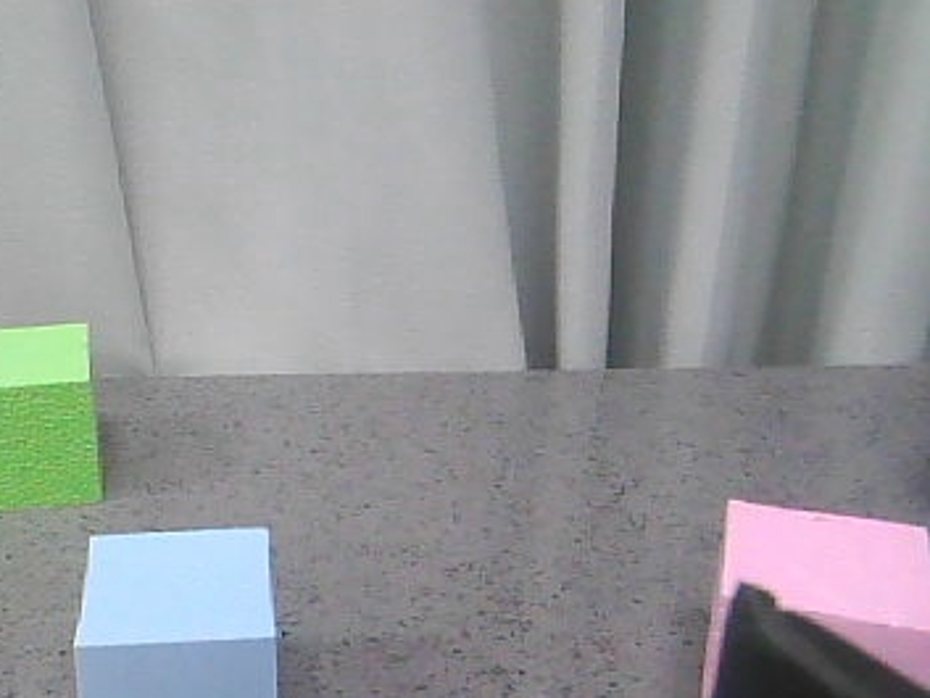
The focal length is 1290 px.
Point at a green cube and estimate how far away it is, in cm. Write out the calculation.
Pixel: (19, 380)
Opposite edges: (12, 330), (29, 503)
Span in pixels = √((29 - 12)² + (503 - 330)²) = 174 px
Physical span ≈ 7.8 cm
Depth = focal length · physical span / span in pixels = 1290 · 7.8 / 174 = 57.8 cm
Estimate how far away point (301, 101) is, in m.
0.627
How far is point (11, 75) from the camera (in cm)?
60.5
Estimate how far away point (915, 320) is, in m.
0.674
